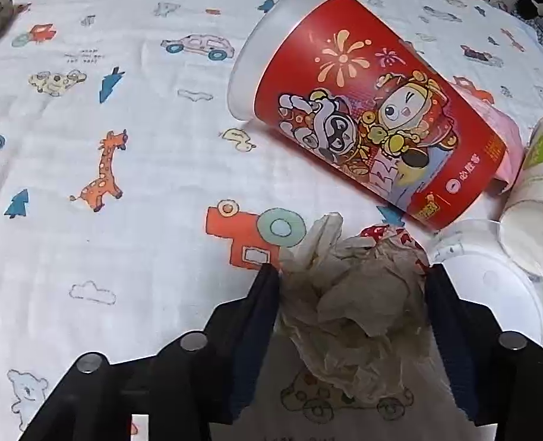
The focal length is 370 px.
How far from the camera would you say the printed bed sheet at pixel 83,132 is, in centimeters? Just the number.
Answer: 18.6
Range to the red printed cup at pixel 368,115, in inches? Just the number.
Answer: 5.3
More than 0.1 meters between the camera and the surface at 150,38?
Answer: yes
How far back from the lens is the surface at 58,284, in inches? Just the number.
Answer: 5.5
